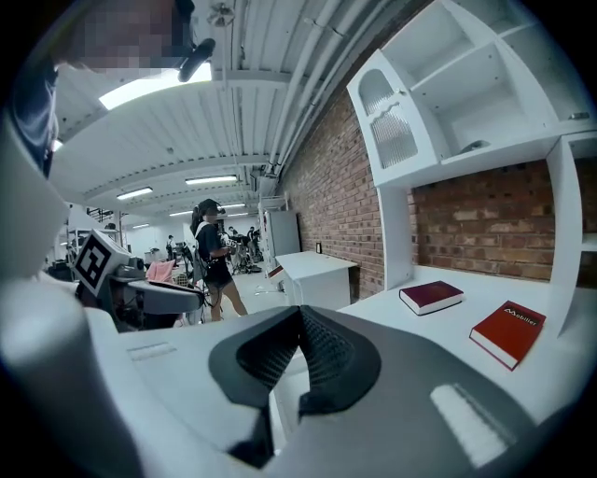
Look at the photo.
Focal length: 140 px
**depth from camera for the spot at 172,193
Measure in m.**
3.366 m.

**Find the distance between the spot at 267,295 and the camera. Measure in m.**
2.406 m.

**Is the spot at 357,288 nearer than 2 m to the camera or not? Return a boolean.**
True

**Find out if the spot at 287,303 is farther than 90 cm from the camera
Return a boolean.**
True

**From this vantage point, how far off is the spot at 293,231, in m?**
2.564 m.

